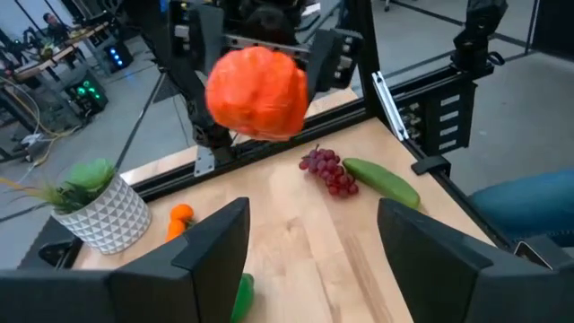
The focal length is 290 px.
Q: If a level laser beam moves downward across the image from its top, which of the cucumber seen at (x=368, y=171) or the orange pepper seen at (x=256, y=89) does it cross first? Format: JSON
A: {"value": "the orange pepper"}
Q: Making a two-panel strip of the orange pepper seen at (x=256, y=89) and the cucumber arranged as they are in the photo, which panel goes on the right, the orange pepper seen at (x=256, y=89) or the cucumber? Format: JSON
A: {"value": "the cucumber"}
Q: Suppose someone rolled the orange pepper seen at (x=256, y=89) directly at the cucumber. Would it head toward the left or right of the photo? Format: JSON
A: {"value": "right"}
Q: Is it true that the orange pepper seen at (x=256, y=89) is closer to the camera than the cucumber? Format: JSON
A: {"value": "yes"}
Q: In image coordinates where y increases downward, which object has the smaller y value: the cucumber or the orange pepper seen at (x=256, y=89)? Format: JSON
A: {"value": "the orange pepper"}
